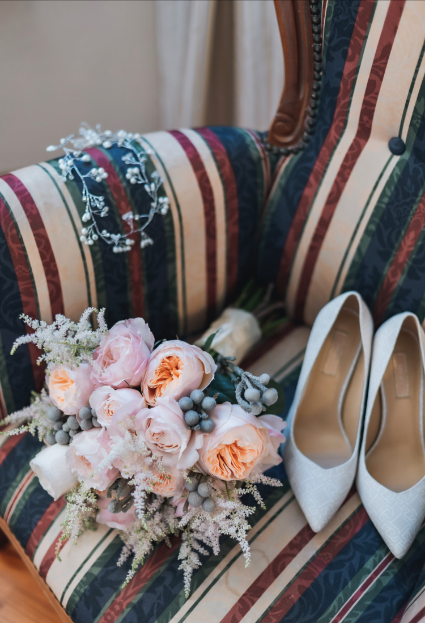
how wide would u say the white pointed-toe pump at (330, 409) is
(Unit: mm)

Close to 65 mm.

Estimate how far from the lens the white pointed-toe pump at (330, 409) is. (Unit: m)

Looks like 0.605 m.

